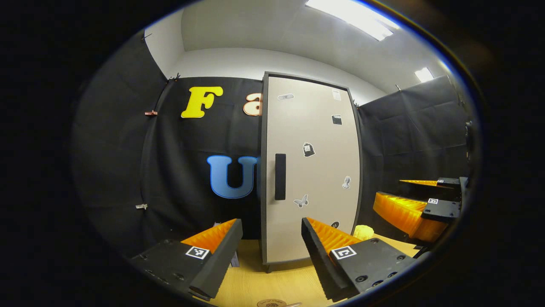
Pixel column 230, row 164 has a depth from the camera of 830 mm.
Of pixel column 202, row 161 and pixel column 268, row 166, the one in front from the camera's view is pixel column 268, row 166.
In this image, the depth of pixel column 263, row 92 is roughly 441 mm.
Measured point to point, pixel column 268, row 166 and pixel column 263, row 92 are 296 mm apart.
